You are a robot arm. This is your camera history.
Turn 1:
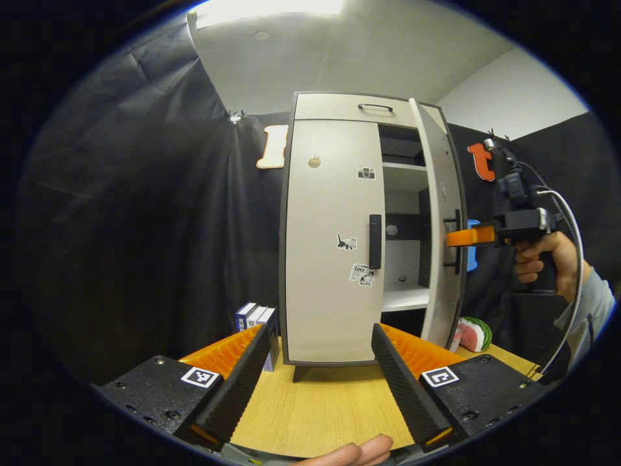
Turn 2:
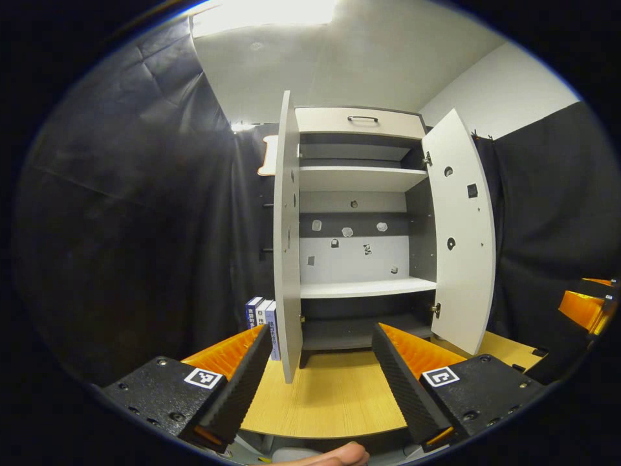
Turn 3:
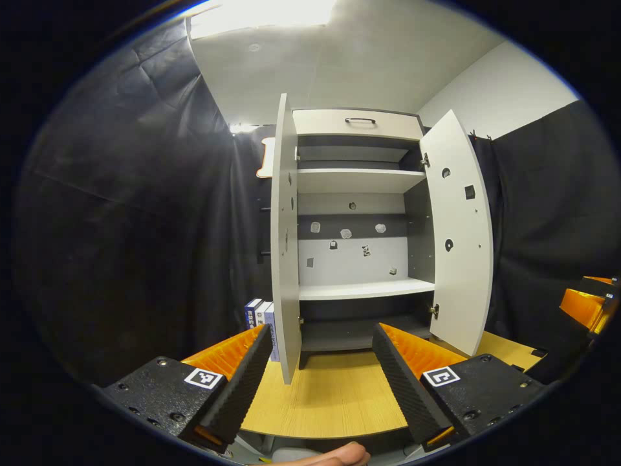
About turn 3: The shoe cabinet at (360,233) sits 90.5 cm from the camera.
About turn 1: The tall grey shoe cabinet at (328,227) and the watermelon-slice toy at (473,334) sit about 76.8 cm from each other.
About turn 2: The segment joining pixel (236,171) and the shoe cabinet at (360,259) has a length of 87.5 cm.
